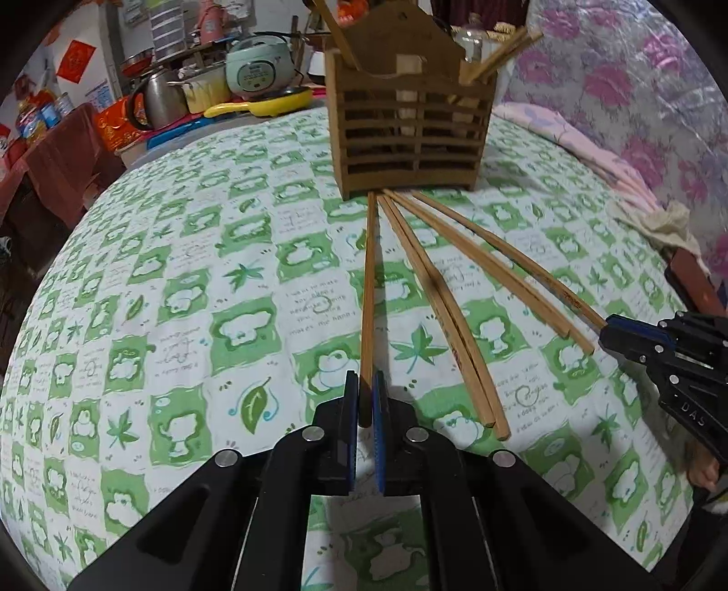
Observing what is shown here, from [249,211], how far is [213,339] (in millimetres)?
133

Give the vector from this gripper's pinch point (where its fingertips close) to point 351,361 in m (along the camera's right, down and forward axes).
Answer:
(-0.007, -0.008, 0.014)

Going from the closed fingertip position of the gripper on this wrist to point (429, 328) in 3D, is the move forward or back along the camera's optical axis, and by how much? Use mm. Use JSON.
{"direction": "forward", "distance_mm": 28}

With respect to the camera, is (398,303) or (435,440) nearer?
(435,440)

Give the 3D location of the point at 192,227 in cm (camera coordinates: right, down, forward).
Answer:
(-16.3, -7.8, 21.9)

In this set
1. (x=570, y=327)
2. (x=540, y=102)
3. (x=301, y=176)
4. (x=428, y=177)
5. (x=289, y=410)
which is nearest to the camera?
(x=289, y=410)

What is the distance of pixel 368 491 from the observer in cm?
10.5

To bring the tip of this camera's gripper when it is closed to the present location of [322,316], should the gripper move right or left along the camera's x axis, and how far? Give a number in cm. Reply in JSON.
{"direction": "left", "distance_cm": 2.5}

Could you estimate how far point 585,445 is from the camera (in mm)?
109

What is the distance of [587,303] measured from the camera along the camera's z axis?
0.170 m

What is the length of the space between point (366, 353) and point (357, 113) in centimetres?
18.0

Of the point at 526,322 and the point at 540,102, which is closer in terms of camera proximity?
the point at 526,322

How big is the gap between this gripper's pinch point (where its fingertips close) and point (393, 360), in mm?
23

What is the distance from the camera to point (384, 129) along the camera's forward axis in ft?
0.645

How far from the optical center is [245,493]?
0.062m

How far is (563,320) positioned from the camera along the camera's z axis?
15.8 centimetres

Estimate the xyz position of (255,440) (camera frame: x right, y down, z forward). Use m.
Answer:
(-0.053, 0.063, 0.117)

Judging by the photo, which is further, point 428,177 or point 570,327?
point 428,177

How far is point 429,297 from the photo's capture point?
16.9 centimetres

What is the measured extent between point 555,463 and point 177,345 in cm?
22.9

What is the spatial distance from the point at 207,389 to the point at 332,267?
11.0cm

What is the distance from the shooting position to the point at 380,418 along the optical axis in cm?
9.2

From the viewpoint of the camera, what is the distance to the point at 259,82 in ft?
1.882

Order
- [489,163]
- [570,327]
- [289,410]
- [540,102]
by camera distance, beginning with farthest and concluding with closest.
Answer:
[540,102], [489,163], [570,327], [289,410]

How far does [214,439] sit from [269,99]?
645 mm

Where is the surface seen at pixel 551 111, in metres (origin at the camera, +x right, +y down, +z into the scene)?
(0.416, -0.446, 0.402)

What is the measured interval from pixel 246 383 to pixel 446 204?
21.7 cm
